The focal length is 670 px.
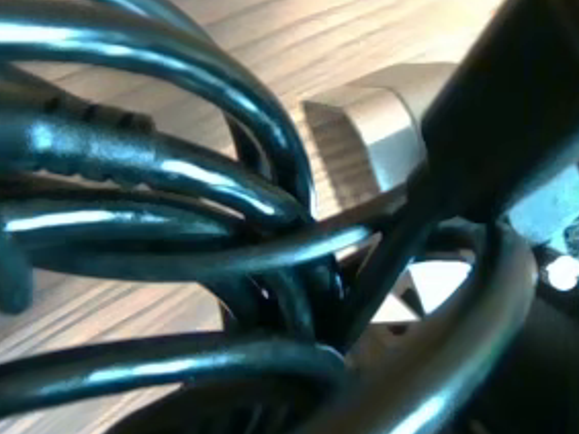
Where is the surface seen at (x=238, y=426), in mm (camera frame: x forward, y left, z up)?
(96, 7, -30)

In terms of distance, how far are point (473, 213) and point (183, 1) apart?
98mm

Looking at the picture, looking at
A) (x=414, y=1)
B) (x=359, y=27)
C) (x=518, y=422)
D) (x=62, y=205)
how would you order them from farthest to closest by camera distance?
(x=414, y=1) → (x=359, y=27) → (x=518, y=422) → (x=62, y=205)

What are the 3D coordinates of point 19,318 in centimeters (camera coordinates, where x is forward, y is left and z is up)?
(15.3, 5.8, -2.2)

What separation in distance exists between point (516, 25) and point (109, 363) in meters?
0.061

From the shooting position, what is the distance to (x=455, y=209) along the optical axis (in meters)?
0.091

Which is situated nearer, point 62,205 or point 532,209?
point 62,205

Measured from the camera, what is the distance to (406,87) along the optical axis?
12.4cm

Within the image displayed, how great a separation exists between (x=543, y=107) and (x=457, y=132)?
13 mm

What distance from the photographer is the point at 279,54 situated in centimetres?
20.6

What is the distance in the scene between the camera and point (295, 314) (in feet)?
0.326

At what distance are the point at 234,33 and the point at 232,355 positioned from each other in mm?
116

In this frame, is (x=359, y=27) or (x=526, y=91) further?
(x=359, y=27)

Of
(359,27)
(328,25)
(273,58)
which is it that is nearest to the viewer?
(273,58)

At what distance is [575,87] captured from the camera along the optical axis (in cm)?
7.2

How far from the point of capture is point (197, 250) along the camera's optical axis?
0.286 ft

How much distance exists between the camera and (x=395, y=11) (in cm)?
28.1

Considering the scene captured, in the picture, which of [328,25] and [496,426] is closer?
[496,426]

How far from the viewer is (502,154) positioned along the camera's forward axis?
83 mm

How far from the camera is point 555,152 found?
7.8cm

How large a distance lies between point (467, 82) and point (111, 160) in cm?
4.4

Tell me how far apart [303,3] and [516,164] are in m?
0.142

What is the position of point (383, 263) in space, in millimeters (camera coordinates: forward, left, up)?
(98, -14, -7)
